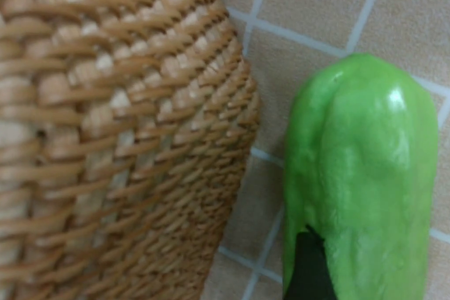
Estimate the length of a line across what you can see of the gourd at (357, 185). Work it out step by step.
Physical size: about 4.4 cm
Edges: (283, 183), (432, 188)
Apparent size = sqrt((432 - 283)^2 + (188 - 183)^2) = 149 px
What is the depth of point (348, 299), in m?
0.110
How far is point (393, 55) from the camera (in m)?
0.146
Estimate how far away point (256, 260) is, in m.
0.173
